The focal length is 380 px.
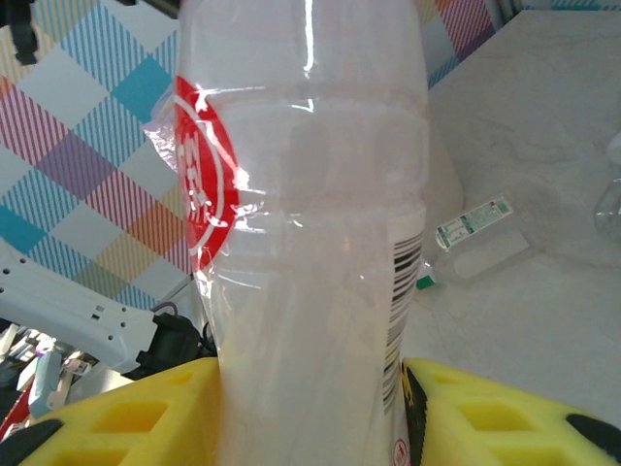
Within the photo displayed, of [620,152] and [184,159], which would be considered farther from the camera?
[620,152]

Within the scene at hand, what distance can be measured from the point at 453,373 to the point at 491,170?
46.9 centimetres

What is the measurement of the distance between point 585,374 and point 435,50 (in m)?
0.624

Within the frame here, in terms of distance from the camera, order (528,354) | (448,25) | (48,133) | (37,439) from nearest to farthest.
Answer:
(37,439), (528,354), (48,133), (448,25)

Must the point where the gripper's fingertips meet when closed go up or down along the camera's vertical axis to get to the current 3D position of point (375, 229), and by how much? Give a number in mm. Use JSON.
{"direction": "up", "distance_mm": 36}

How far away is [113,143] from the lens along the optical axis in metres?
0.626

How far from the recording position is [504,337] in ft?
1.162

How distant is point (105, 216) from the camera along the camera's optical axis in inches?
26.77

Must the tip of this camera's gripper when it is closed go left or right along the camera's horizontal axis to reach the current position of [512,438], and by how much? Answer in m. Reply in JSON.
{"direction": "right", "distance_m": 0.030}

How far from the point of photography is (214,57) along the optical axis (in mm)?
73

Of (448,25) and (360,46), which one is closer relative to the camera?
(360,46)

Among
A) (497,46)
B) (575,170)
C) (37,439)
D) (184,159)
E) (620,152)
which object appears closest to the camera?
(37,439)

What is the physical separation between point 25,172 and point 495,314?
2.309 ft

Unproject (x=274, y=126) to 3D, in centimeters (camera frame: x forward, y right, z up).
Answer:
(7.0, -0.6, 2.0)

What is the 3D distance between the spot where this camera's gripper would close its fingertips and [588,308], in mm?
339

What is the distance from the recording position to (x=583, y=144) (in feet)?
1.406

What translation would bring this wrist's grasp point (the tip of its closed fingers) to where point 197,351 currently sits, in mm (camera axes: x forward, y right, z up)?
(381, -137, -111)

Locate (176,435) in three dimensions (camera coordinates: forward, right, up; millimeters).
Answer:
(63, -22, -33)

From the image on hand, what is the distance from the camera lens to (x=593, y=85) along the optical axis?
47.1 cm

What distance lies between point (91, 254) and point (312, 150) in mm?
754

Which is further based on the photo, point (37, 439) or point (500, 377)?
point (500, 377)

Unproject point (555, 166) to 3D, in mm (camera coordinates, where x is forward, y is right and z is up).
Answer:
(433, 286, 78)

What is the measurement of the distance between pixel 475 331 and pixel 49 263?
0.716 metres

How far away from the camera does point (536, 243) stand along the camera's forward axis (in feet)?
1.283

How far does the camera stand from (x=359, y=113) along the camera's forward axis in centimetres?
7.3

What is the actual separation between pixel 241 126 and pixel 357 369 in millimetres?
53

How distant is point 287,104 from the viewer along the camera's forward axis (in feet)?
0.229
